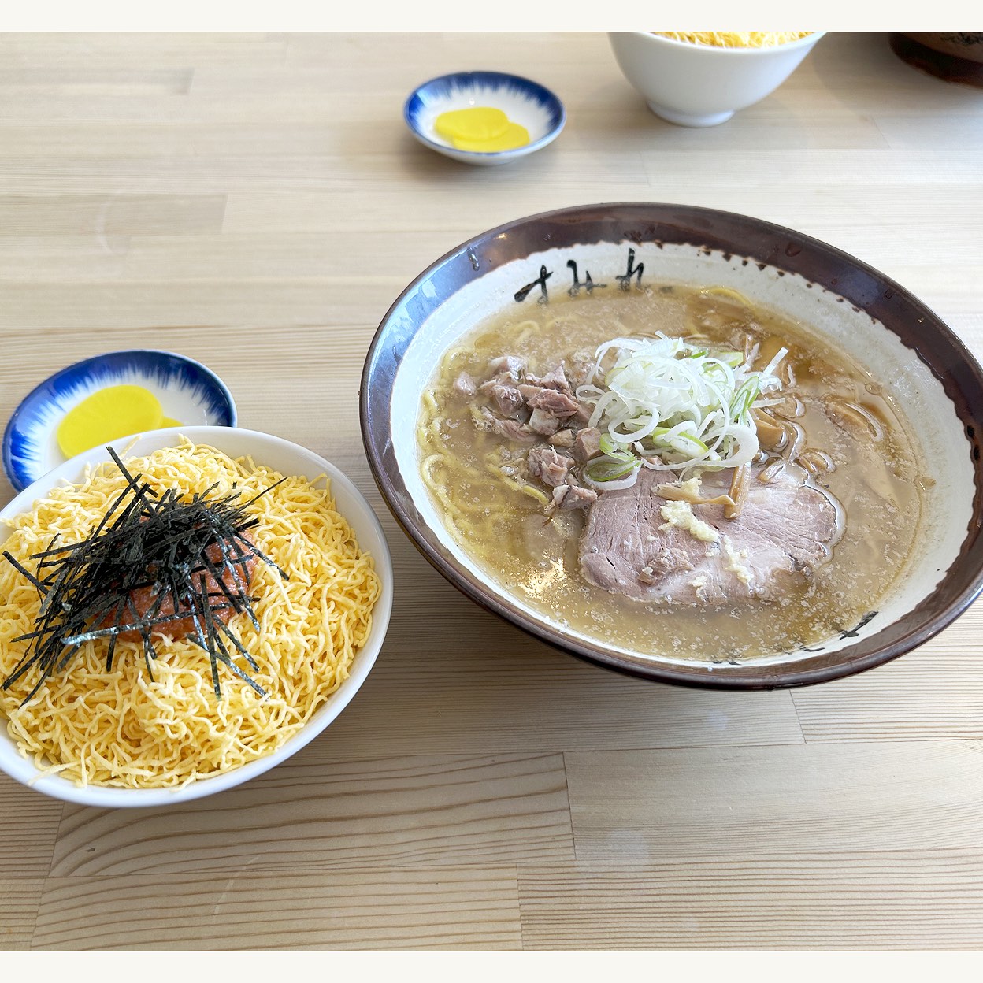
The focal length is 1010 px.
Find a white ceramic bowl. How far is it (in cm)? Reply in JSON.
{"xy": [704, 74], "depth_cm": 55.9}
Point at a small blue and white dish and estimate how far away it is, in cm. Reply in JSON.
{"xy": [486, 94], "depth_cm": 61.7}
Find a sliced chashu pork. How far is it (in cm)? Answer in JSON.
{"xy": [709, 541], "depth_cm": 37.7}
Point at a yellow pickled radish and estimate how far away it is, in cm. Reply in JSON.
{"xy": [108, 418], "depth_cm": 43.5}
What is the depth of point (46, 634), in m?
0.334
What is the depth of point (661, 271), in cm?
45.0
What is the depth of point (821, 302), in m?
0.429
